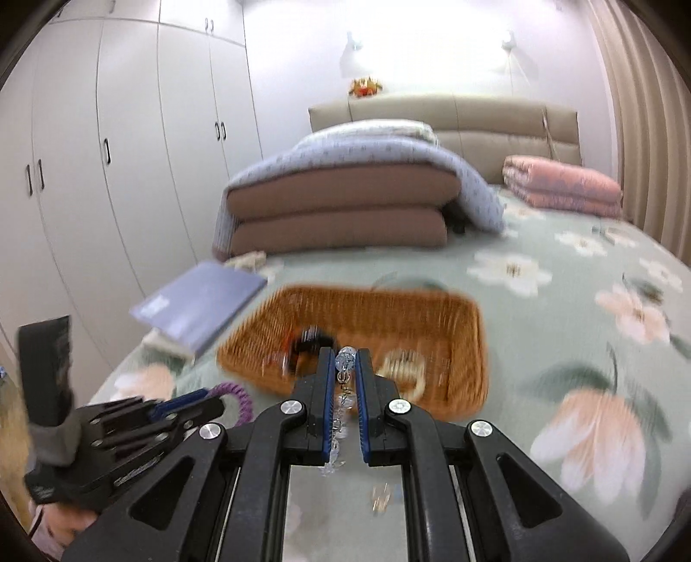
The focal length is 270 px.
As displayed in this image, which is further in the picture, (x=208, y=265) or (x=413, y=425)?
(x=208, y=265)

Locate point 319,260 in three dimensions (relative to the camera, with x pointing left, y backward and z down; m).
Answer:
(0.062, -0.656, -0.068)

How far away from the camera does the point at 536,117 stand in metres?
1.099

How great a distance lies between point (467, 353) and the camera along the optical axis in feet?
0.847

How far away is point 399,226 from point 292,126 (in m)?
1.640

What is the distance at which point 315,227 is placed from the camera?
0.672 m

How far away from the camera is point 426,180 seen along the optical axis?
0.587 metres

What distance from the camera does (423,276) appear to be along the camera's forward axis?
51.6cm

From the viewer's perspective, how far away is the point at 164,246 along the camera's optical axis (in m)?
1.122

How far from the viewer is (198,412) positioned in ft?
0.520

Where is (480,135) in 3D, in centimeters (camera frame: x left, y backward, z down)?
(-84.2, -129.3, -94.5)

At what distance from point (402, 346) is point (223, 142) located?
1.770m

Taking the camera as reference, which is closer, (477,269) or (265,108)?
(477,269)

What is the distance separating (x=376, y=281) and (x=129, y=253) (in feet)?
3.702

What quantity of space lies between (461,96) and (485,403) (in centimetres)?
174.8

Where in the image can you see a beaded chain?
(344, 362)

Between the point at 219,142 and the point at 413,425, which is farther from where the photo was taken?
the point at 219,142

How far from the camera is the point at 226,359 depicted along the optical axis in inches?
10.68
